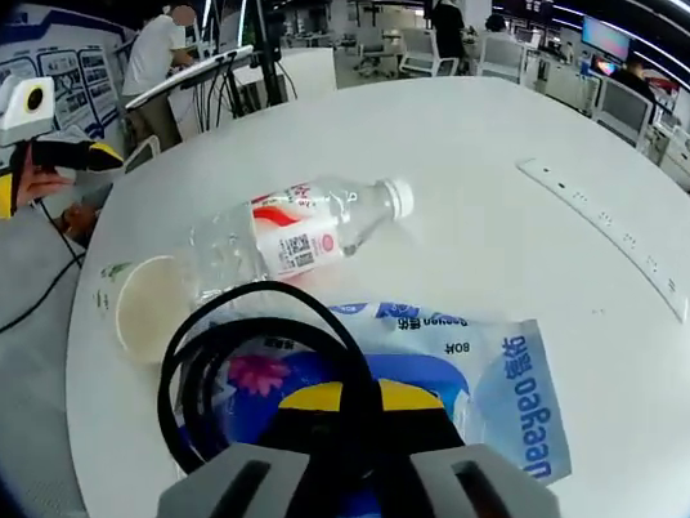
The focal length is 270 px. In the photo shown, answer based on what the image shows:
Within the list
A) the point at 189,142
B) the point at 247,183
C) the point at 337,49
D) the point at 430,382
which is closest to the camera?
the point at 430,382

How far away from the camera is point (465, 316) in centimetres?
16.1

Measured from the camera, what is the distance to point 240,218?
16.4 centimetres

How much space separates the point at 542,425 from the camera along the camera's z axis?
87 millimetres

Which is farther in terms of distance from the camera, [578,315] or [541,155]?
[541,155]

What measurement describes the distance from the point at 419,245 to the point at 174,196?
31.1 cm

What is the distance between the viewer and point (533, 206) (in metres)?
0.226

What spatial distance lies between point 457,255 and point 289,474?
0.605ft

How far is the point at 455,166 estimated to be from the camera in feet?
0.916

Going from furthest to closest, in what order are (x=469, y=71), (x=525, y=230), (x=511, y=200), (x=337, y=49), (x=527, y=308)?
(x=337, y=49) > (x=469, y=71) > (x=511, y=200) > (x=525, y=230) > (x=527, y=308)

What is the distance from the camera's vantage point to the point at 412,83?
22.43 inches

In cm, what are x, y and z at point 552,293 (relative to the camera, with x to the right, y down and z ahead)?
(15.7, 2.6, 16.0)

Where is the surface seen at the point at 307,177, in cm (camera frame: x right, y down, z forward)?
(-4.2, -8.9, 28.6)

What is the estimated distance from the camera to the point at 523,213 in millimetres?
220

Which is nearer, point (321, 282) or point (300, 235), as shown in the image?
point (300, 235)

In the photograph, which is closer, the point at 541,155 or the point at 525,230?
the point at 525,230

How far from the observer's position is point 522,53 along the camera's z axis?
1573 mm

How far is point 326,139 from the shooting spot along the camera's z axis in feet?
1.145

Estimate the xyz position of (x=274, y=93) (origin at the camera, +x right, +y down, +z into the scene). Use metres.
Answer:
(-0.188, -0.435, 0.604)

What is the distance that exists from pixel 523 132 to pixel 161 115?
75.24 inches

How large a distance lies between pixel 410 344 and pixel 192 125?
6.631ft

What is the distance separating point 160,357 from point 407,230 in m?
0.210

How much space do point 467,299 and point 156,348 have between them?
211 mm
